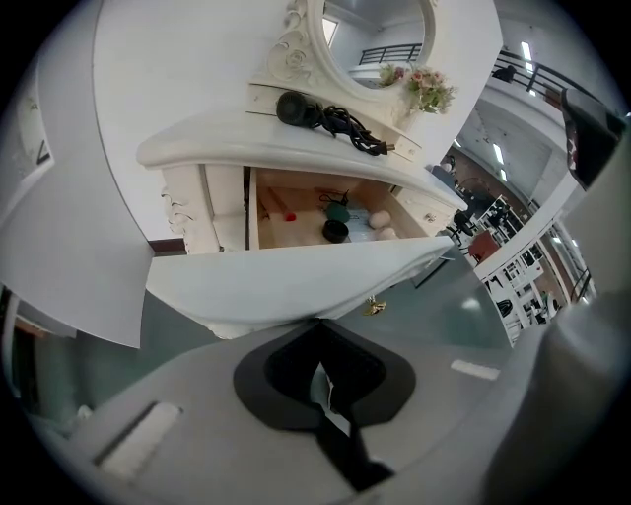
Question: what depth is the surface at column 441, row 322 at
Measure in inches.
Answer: around 40.0 in

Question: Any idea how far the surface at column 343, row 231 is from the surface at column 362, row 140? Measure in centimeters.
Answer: around 18.8 cm

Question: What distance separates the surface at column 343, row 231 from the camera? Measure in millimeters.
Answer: around 280 mm

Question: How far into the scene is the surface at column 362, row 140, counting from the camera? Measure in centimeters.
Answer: around 24.9 cm

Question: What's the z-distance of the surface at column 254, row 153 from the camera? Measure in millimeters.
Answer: around 150 mm

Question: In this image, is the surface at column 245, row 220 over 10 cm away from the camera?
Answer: yes

